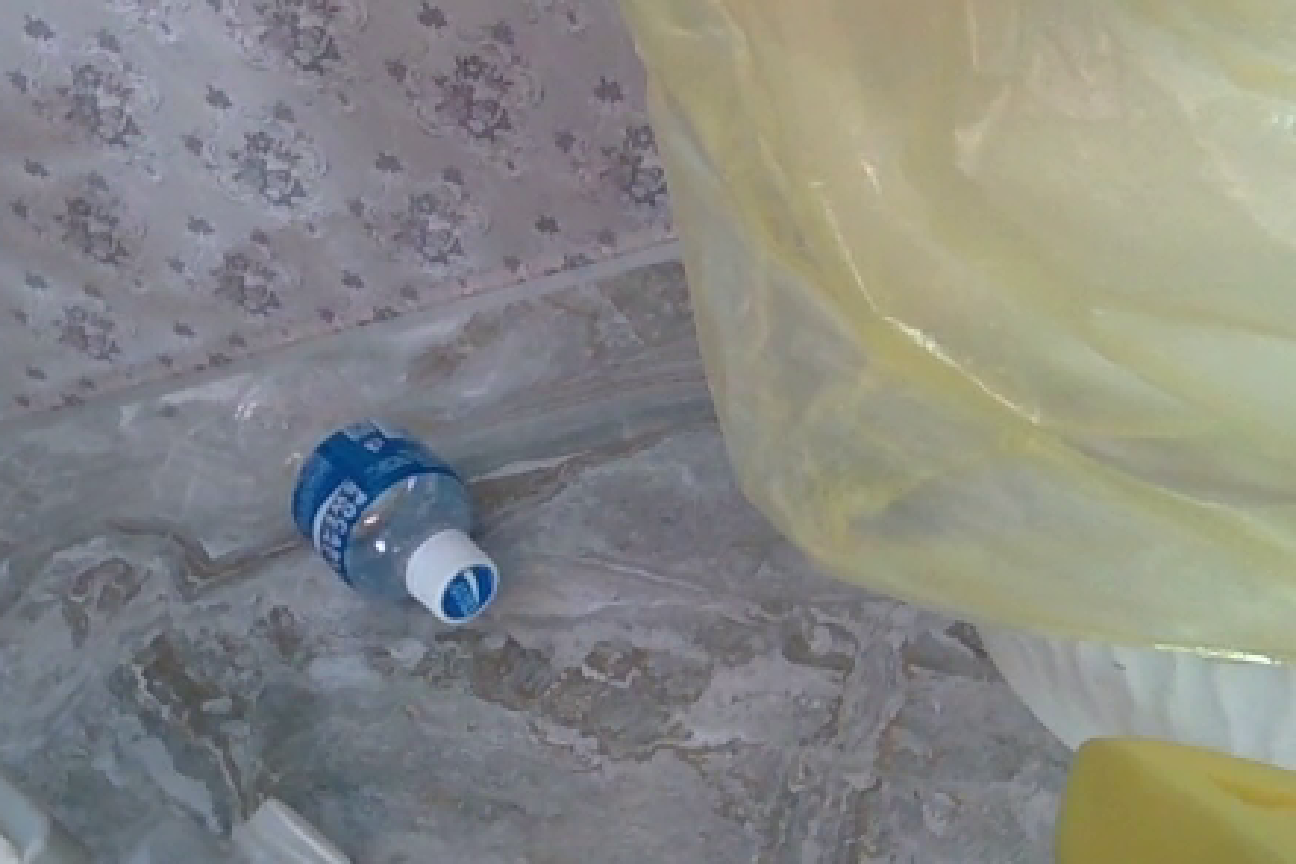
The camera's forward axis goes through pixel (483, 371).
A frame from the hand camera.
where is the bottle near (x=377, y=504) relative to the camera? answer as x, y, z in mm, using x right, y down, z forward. -42, 52, 454
